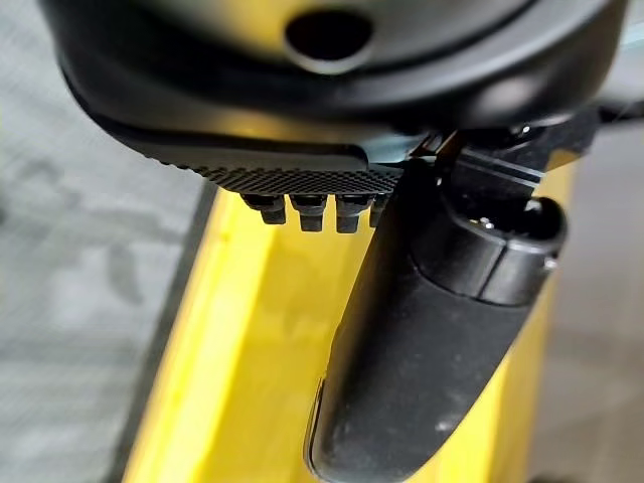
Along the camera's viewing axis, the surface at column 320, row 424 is 3 inches out.
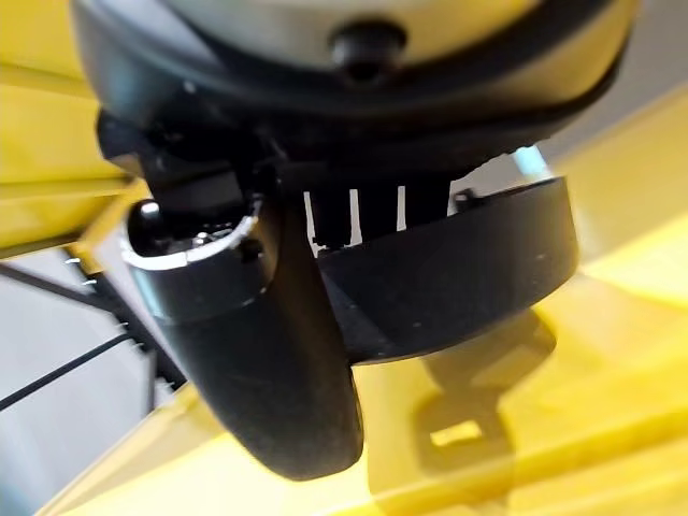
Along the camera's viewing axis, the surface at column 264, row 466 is 3 inches out.
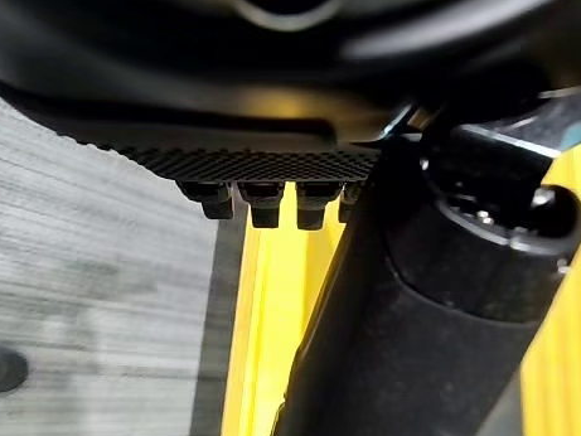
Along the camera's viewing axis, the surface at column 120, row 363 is 22 inches out.
